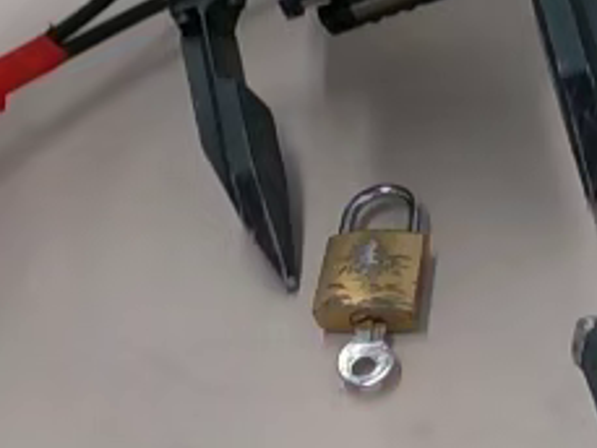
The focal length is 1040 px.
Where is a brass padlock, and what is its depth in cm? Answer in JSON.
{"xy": [368, 298], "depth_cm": 22.9}
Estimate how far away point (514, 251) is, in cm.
23.6
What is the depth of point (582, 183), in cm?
24.1
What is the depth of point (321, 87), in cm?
29.4
